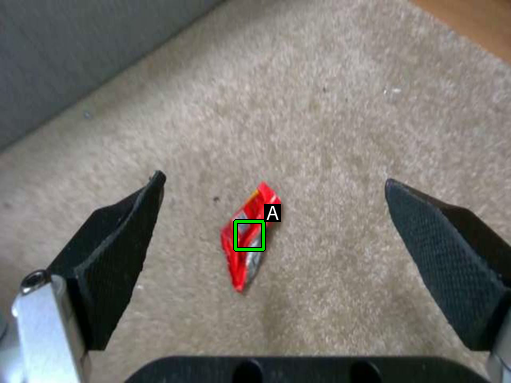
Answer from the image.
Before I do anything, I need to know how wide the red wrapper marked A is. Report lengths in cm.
3.9 cm
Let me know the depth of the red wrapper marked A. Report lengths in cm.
23.3 cm
